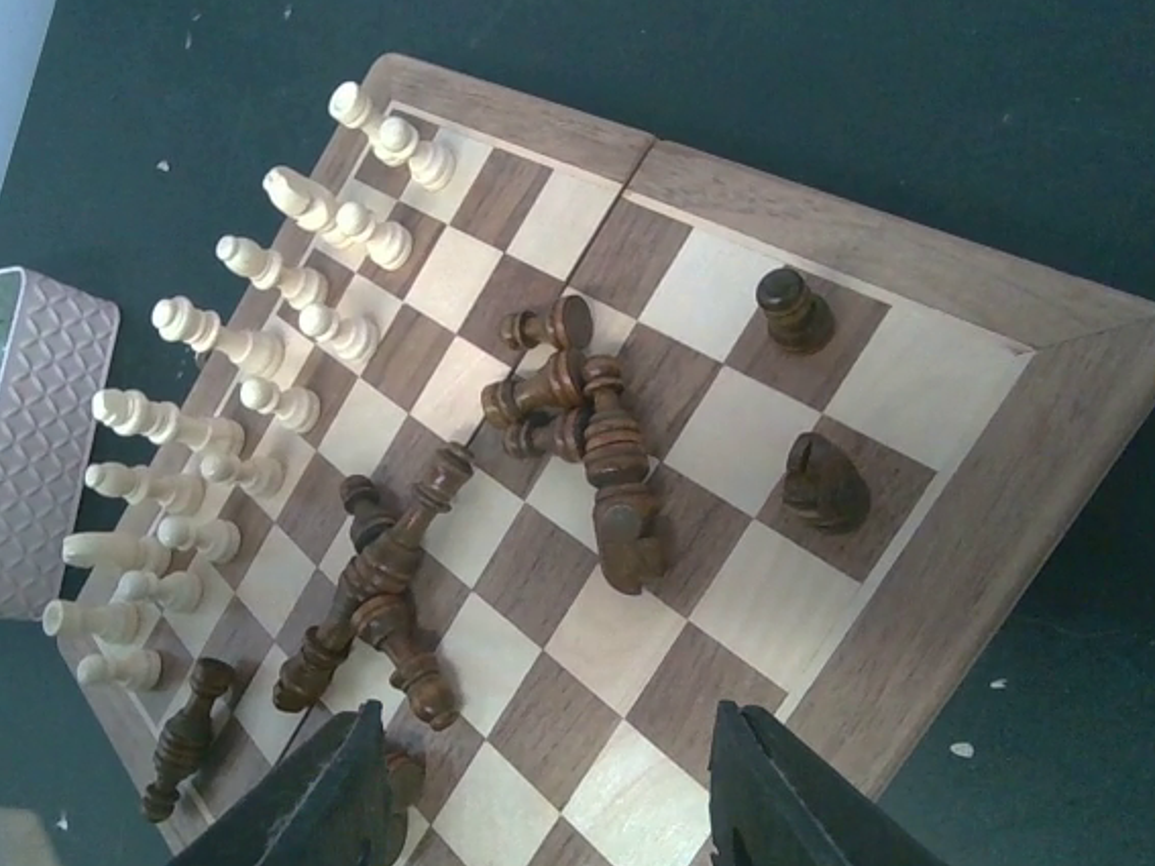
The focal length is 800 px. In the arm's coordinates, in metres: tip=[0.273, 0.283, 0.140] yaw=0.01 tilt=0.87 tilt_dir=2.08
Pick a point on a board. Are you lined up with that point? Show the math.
Board: pixel (970, 382)
Going straight down, the gripper lands at: (776, 729)
Gap right in the image ≈ 0.051 m
Gap up in the image ≈ 0.075 m
Image right, in the arm's axes = (cos(yaw), sin(yaw)) = (cos(0.01), sin(0.01)) = (1.000, 0.010)
Image up, in the arm's axes = (-sin(yaw), cos(yaw)) = (-0.010, 1.000)
Move = gap right · image right + gap up · image up = 0.051 · (1.000, 0.010) + 0.075 · (-0.010, 1.000) = (0.050, 0.076) m
New position = tip + move = (0.273, 0.283) + (0.050, 0.076) = (0.323, 0.359) m
Distance to move = √(0.050² + 0.076²) = 0.091 m
Lined up (within 0.02 m)? 0.091 ≥ 0.02, so no
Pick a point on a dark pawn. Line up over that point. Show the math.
Dark pawn: pixel (799, 314)
Going straight down, the gripper lands at: (776, 729)
Gap right in the image ≈ 0.019 m
Gap up in the image ≈ 0.093 m
Image right, in the arm's axes = (cos(yaw), sin(yaw)) = (cos(0.01), sin(0.01)) = (1.000, 0.010)
Image up, in the arm's axes = (-sin(yaw), cos(yaw)) = (-0.010, 1.000)
Move = gap right · image right + gap up · image up = 0.019 · (1.000, 0.010) + 0.093 · (-0.010, 1.000) = (0.018, 0.093) m
New position = tip + move = (0.273, 0.283) + (0.018, 0.093) = (0.291, 0.376) m
Distance to move = √(0.018² + 0.093²) = 0.095 m
Lined up already (within 0.02 m)? 0.095 ≥ 0.02, so no
